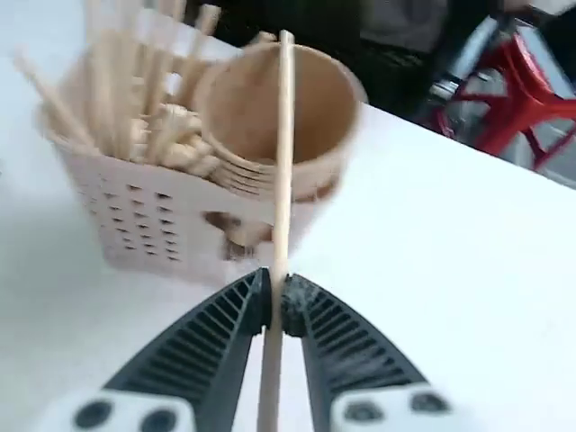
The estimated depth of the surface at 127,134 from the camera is 208 millimetres.
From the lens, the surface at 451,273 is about 369 millimetres away.
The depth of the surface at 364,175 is 399 millimetres.
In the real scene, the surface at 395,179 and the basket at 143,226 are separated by 248 millimetres, point to point.
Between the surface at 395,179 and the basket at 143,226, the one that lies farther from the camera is the surface at 395,179.
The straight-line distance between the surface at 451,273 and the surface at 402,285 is 51 millimetres.
